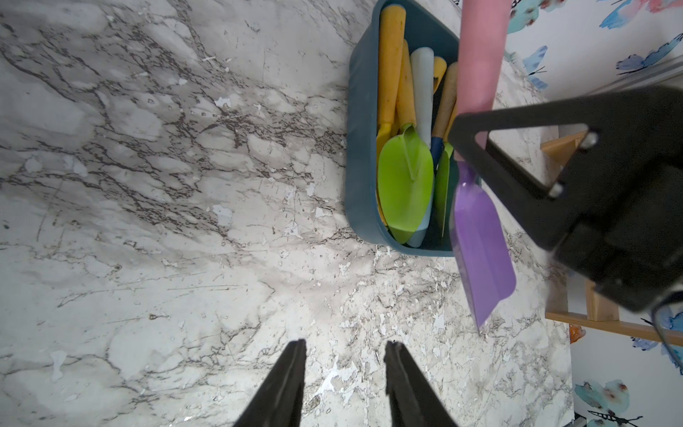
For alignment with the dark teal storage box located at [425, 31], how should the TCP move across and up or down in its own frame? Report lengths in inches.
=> The sideways and vertical offset from the gripper's axis to the dark teal storage box located at [425, 31] is 3.7 inches right and 5.6 inches up.
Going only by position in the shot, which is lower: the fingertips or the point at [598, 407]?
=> In the shot, the point at [598, 407] appears lower than the fingertips.
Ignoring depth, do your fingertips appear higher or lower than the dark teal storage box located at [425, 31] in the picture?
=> The fingertips are lower in the picture.
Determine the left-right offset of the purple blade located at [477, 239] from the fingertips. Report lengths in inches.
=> To be in line with the purple blade located at [477, 239], the fingertips should slide 3.2 inches right.
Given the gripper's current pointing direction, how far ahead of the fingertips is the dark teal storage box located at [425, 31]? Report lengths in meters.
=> The approach-axis offset between the TCP and the dark teal storage box located at [425, 31] is 0.272 meters.
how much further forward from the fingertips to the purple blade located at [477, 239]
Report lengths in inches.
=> Depth-wise, along the approach, the purple blade located at [477, 239] lies in front of the fingers by 2.4 inches.
